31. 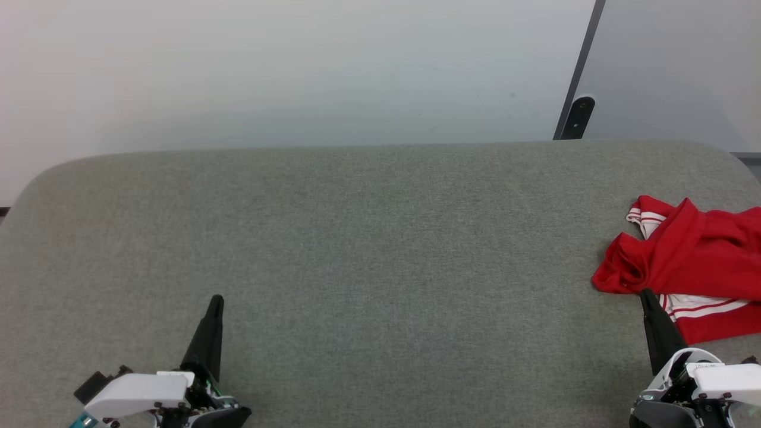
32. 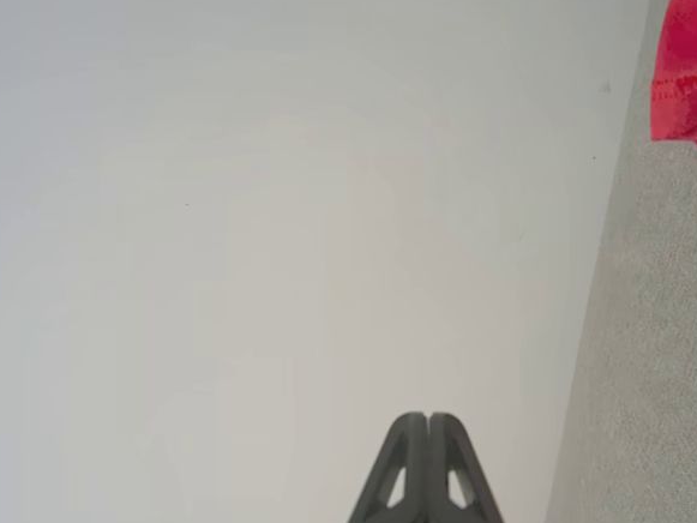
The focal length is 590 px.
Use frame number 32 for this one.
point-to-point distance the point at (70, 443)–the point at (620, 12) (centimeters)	76
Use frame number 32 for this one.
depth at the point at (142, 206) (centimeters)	63
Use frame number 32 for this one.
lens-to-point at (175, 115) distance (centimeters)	60
